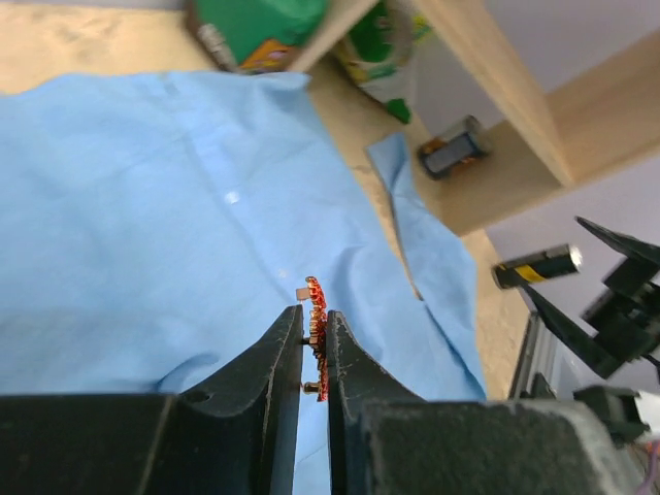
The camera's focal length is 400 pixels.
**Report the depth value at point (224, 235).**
14.8 in

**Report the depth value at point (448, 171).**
28.5 in

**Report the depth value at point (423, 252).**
22.8 in

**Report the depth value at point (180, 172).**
14.4 in

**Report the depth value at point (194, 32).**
17.4 in

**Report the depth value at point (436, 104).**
32.2 in

